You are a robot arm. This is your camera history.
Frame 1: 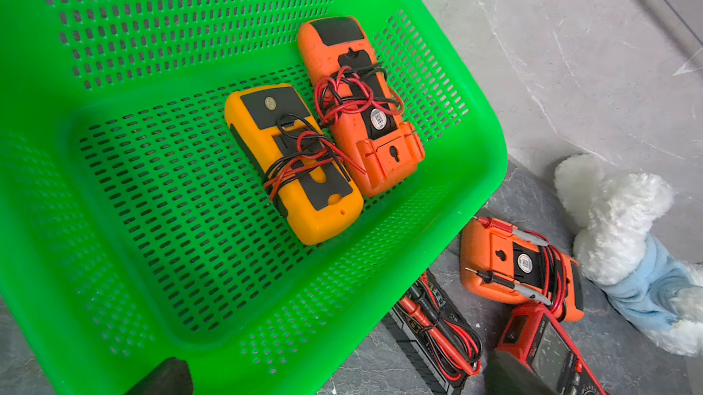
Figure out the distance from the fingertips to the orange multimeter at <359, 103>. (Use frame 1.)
About 240 millimeters from the orange multimeter at <359, 103>.

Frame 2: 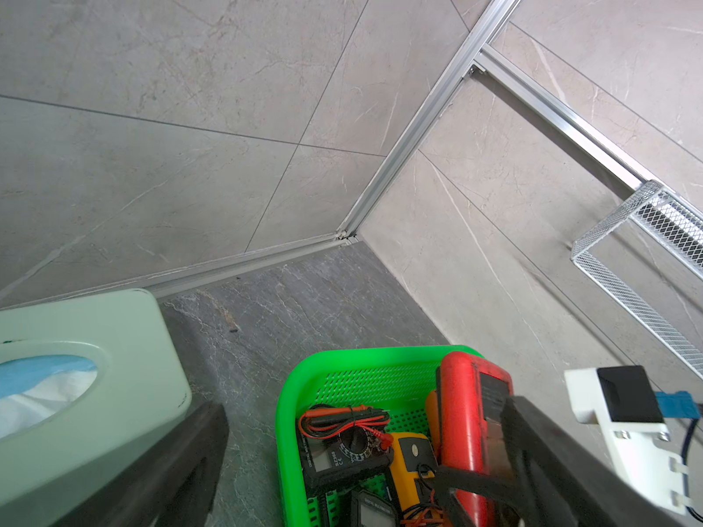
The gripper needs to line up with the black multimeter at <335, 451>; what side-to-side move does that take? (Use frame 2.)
Roughly 30 millimeters left for the black multimeter at <335, 451>.

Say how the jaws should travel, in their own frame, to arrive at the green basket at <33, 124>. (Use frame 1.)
192 millimeters left, 37 millimeters up and 135 millimeters forward in the hand's frame.

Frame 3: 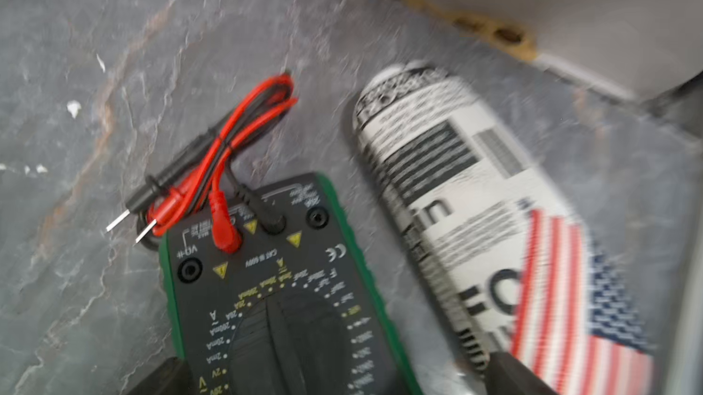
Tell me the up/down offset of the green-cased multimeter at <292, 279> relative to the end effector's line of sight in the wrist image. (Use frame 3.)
The green-cased multimeter at <292, 279> is 6 millimeters up.

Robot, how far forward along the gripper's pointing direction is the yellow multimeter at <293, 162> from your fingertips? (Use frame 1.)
171 millimeters from the fingertips.

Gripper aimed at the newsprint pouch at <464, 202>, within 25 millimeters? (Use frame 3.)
No

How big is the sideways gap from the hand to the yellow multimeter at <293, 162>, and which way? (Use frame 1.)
35 millimeters left or so.

